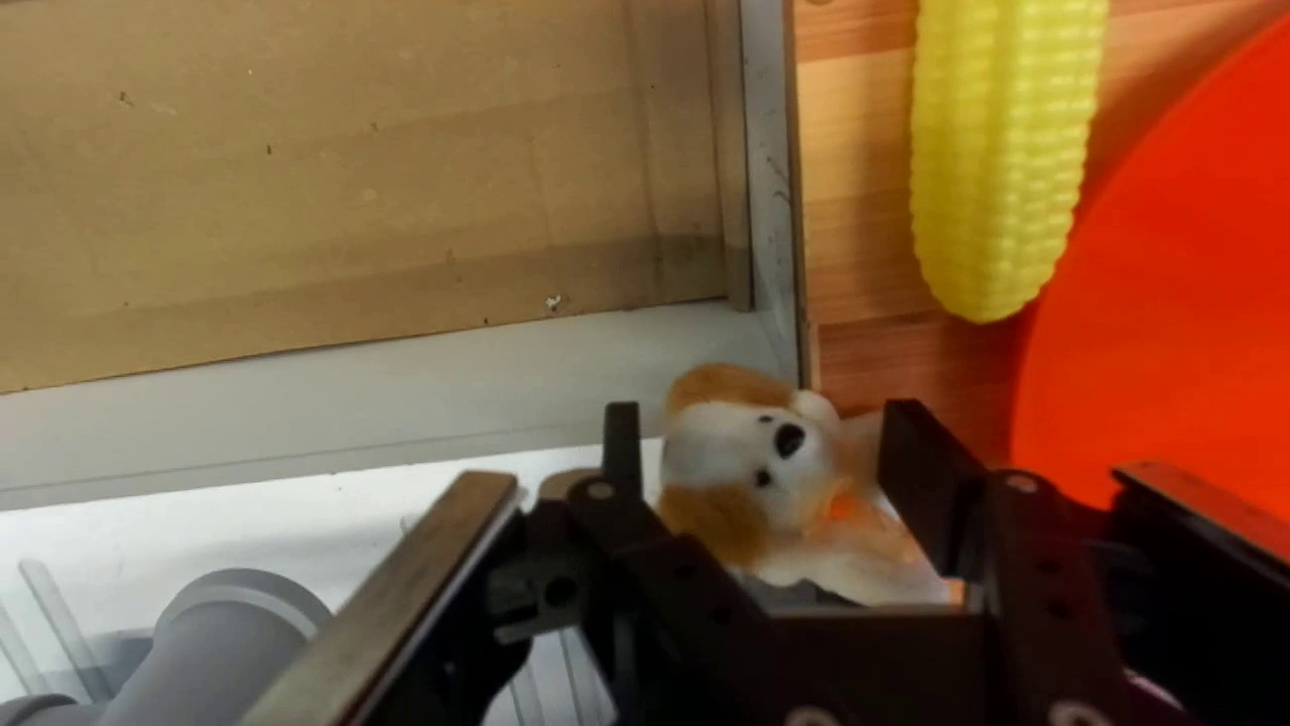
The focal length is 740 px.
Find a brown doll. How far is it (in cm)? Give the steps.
Position in the image: (787, 494)
Edges: (790, 585), (830, 402)
Apparent span = sqrt((830 - 790)^2 + (585 - 402)^2) = 187 px
Actual span ≈ 4.4 cm
Distance = focal length * actual span / apparent span = 740 * 4.4 / 187 = 17.4 cm
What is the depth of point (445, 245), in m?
0.274
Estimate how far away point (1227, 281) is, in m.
0.162
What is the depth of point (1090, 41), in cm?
12.8
